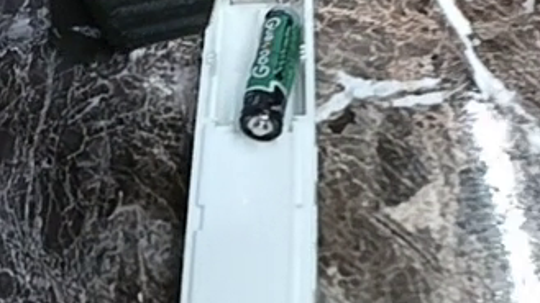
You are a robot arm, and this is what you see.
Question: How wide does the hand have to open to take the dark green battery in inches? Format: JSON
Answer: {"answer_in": 0.4}

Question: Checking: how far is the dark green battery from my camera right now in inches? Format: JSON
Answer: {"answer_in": 5.1}

